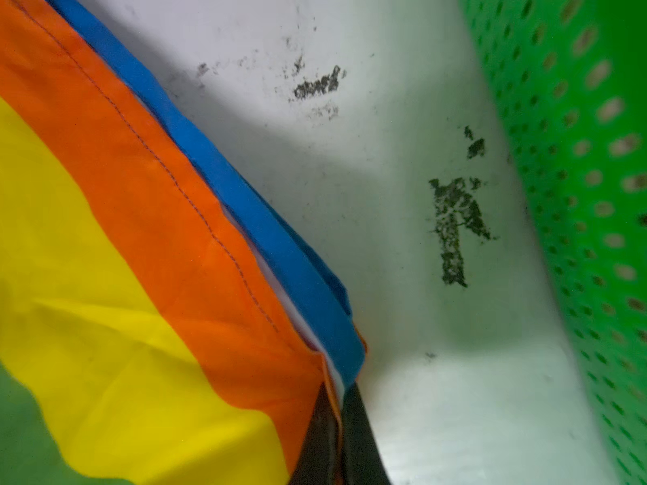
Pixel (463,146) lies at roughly 4.8 inches from the camera.
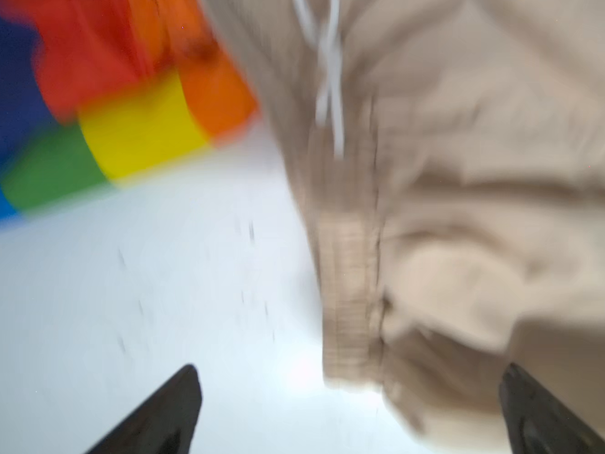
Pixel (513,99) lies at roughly 6.2 inches from the camera.
